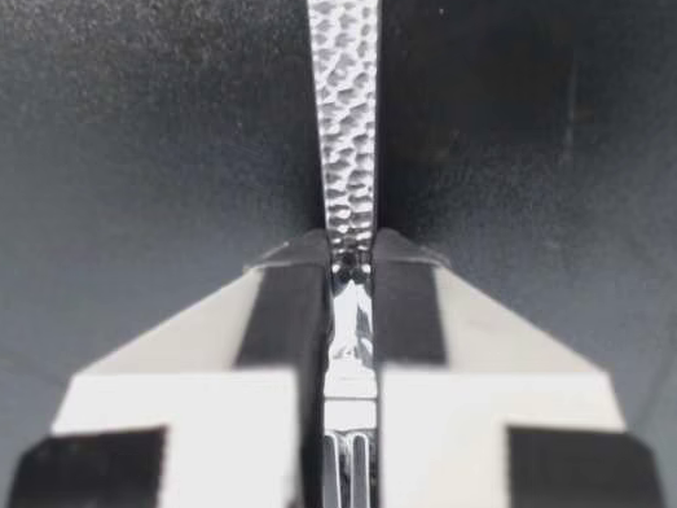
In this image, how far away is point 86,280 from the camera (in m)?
0.161

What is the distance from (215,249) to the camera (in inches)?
6.10

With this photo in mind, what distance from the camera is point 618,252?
15.0cm

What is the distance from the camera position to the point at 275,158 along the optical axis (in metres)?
0.145

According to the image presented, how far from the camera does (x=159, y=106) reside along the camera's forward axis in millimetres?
142

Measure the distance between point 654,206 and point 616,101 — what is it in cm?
2.1

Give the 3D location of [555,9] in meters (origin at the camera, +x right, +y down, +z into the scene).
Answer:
(0.034, -0.039, 0.130)

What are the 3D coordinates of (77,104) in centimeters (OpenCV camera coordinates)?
(-4.5, -2.6, 14.3)

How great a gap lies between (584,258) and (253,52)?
0.070 meters

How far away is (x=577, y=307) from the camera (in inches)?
6.17

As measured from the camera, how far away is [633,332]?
0.159 m

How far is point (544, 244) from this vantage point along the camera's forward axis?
5.93 inches

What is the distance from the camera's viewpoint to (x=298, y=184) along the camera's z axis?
14.7 cm

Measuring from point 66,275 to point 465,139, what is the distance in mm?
81

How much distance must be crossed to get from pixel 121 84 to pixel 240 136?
22 mm

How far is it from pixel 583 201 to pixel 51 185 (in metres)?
0.096

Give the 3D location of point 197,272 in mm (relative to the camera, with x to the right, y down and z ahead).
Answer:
(-27, 4, 158)

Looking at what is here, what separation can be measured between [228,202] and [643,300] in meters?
0.080
